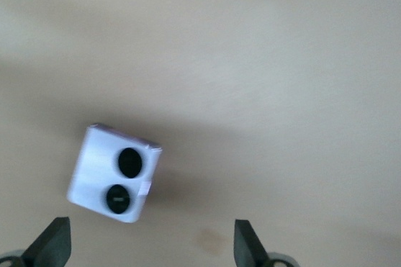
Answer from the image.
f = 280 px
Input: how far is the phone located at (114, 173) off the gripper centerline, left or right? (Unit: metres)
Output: Left: 0.047 metres.
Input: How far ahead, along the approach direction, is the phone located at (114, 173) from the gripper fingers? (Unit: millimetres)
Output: 114 millimetres.
